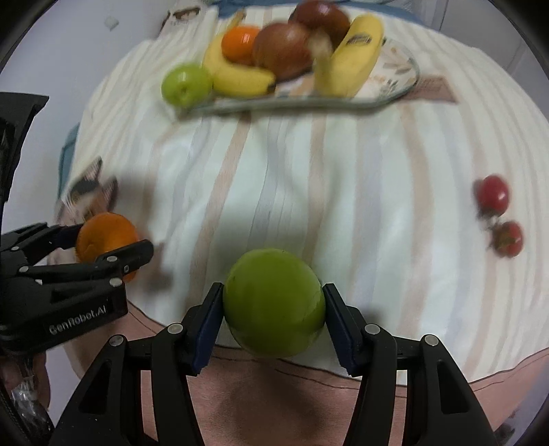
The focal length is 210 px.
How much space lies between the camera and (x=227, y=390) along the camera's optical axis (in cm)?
12.4

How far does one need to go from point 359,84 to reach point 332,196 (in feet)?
0.317

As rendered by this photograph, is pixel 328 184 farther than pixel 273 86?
No

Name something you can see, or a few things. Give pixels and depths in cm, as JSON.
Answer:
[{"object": "green apple", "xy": [274, 302], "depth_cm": 8.8}, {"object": "plate", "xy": [405, 82], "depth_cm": 12.5}]

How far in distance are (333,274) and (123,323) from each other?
0.208 m

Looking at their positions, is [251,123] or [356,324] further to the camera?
[251,123]

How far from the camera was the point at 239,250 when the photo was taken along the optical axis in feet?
0.485

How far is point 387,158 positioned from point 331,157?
4.1 centimetres

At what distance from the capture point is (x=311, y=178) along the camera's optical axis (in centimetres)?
14.9

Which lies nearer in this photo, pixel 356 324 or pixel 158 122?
pixel 356 324

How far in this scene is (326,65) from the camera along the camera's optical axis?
0.402 feet

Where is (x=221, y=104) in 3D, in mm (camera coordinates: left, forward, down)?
(51, 178, -126)

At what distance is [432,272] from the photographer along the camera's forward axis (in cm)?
10.8

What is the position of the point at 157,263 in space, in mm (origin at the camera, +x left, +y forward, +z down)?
(97, 156, 26)

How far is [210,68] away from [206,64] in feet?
0.051

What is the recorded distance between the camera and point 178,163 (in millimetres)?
176

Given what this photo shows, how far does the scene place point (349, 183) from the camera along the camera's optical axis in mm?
134

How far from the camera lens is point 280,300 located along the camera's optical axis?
0.089m
